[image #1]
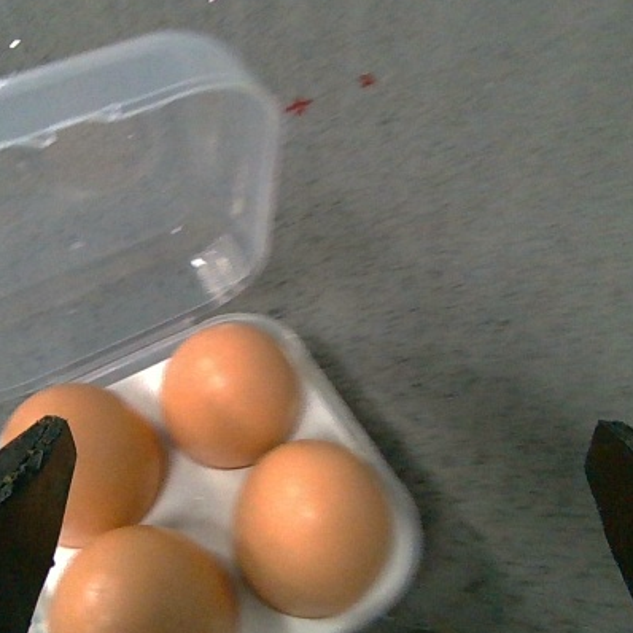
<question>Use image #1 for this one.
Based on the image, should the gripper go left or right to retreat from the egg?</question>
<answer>Right</answer>
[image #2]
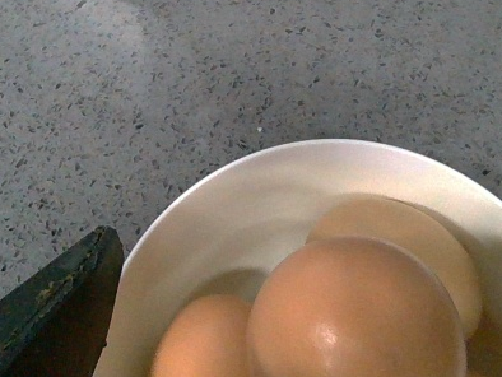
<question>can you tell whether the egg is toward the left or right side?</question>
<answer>Right</answer>
